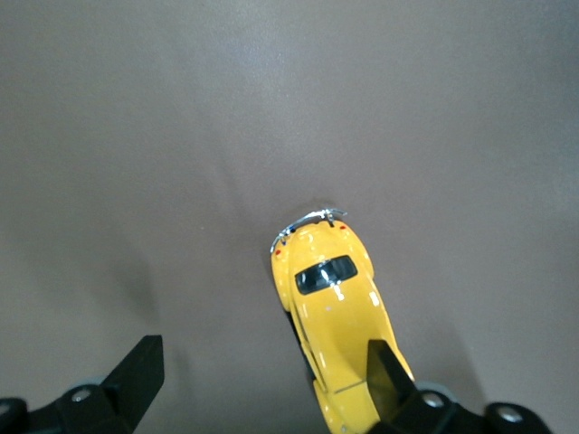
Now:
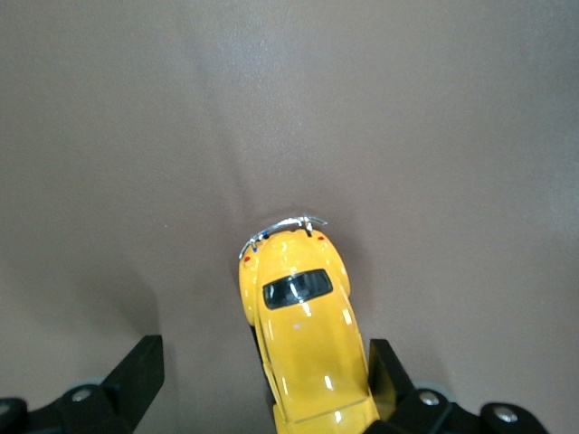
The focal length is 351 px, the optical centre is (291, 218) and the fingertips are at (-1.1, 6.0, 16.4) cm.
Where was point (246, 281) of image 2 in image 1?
[279, 272]
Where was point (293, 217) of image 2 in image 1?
[316, 210]
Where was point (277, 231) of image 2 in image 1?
[302, 225]
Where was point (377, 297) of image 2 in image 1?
[398, 281]
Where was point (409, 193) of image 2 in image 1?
[421, 185]
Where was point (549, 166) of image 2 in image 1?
[552, 152]
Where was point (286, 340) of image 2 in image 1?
[320, 321]
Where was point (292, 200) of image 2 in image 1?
[314, 196]
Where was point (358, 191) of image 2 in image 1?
[374, 184]
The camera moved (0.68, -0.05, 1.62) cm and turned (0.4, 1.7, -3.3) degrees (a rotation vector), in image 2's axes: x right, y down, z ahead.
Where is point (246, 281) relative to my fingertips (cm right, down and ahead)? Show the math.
In image 1: (279, 272)
Lens distortion: small
With the camera's turn undone = (279, 272) rotated by (-0.4, -1.7, 3.3) degrees = (265, 274)
Parallax in x = 265 − 246 = 19 px
Pixels from centre = 265 − 291 = -26 px
Depth = (focal length × move right − pixels from centre × move ahead) / parallax = (351 × 0.68 − (-26) × 1.62) / 19 = (238.68 − (-42.12)) / 19 = 280.8 / 19 = 14.8 cm
Right of the camera = (x − centre x) × depth / focal length = (246 − 291) × 14.8 / 351 = -1.9 cm
Down from the camera = (y − centre y) × depth / focal length = (281 − 218) × 14.8 / 351 = 2.7 cm
From the fingertips = (right, down, depth) − fingertips = (-1.9, 2.7, 14.8) − (-1.1, 6.0, 16.4) = (-0.8, -3.3, -1.6) cm
Is that point where the fingertips would close? no
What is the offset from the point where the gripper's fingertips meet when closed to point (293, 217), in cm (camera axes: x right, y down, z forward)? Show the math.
In image 1: (316, 210)
Lens distortion: small
With the camera's turn undone = (316, 210) rotated by (-0.4, -1.7, 3.3) degrees = (306, 214)
Parallax in x = 306 − 293 = 13 px
Pixels from centre = 306 − 291 = 15 px
Depth = (focal length × move right − pixels from centre × move ahead) / parallax = (351 × 0.68 − 15 × 1.62) / 13 = (238.68 − 24.3) / 13 = 214.38 / 13 = 16.5 cm
Right of the camera = (x − centre x) × depth / focal length = (293 − 291) × 16.5 / 351 = 0.1 cm
Down from the camera = (y − centre y) × depth / focal length = (217 − 218) × 16.5 / 351 = 0.0 cm
From the fingertips = (right, down, depth) − fingertips = (0.1, 0.0, 16.5) − (-1.1, 6.0, 16.4) = (1.2, -6.0, 0.1) cm
Is that point where the fingertips would close? no
